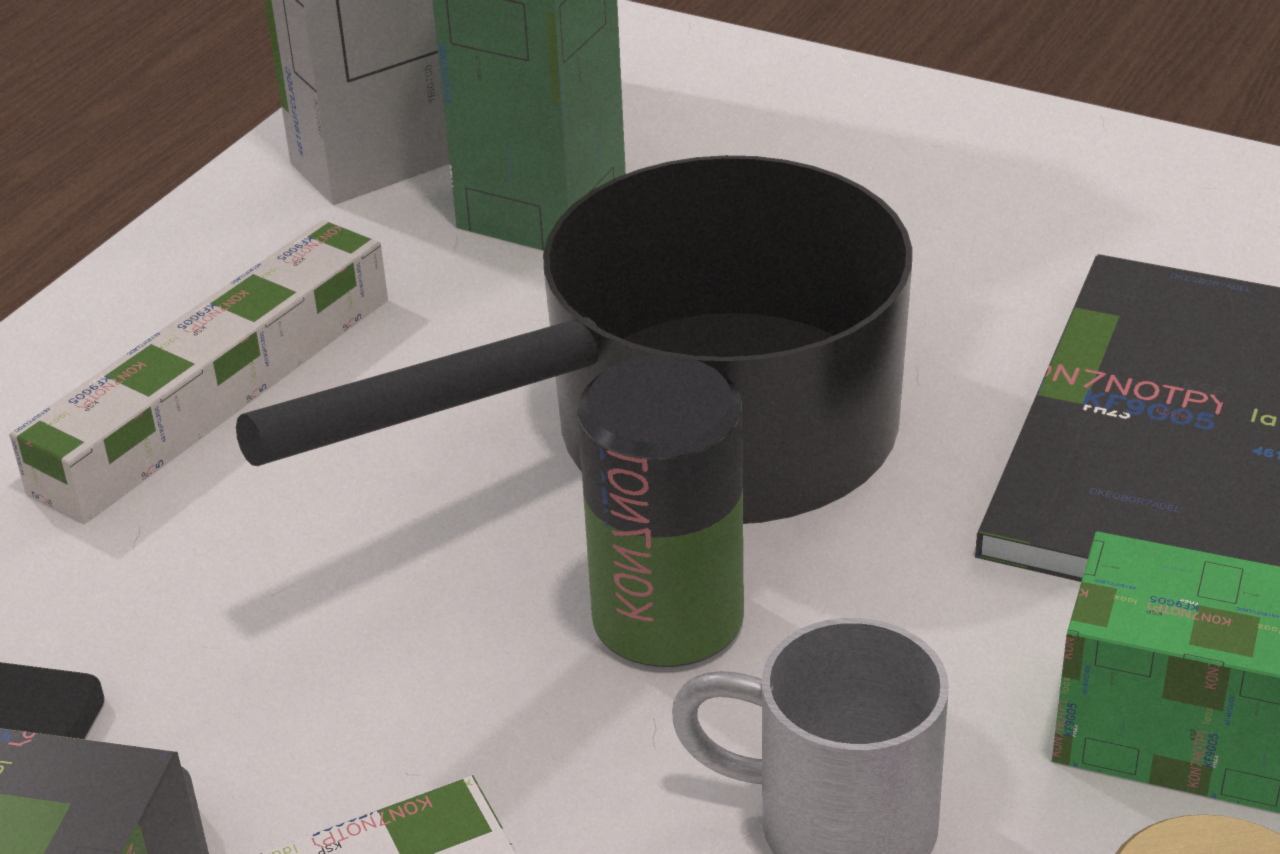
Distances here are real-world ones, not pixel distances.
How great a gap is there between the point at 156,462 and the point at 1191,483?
1.586 ft

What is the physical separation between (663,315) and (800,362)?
18.3 cm

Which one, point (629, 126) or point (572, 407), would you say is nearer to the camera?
point (572, 407)

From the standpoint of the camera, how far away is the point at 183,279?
116.6cm

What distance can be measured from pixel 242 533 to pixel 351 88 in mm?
300

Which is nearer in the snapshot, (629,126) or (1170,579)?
(1170,579)

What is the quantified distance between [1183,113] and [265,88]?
1074 millimetres

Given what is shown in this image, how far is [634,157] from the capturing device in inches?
49.12

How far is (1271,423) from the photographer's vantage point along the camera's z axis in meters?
1.01

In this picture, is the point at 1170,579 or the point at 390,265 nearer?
the point at 1170,579

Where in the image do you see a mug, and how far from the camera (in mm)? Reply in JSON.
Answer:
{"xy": [841, 704], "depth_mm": 853}

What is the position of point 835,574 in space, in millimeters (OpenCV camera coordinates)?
(87, 66, 962)

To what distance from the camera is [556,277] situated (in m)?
1.02

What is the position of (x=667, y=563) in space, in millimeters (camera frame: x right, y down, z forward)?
(11, 55, 878)

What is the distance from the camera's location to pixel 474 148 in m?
1.15

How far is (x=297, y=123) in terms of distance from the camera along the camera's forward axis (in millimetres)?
1219

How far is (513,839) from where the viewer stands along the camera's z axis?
848mm

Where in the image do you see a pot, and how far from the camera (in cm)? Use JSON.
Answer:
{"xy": [693, 294], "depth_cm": 110.6}

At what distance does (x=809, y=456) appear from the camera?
0.97 meters
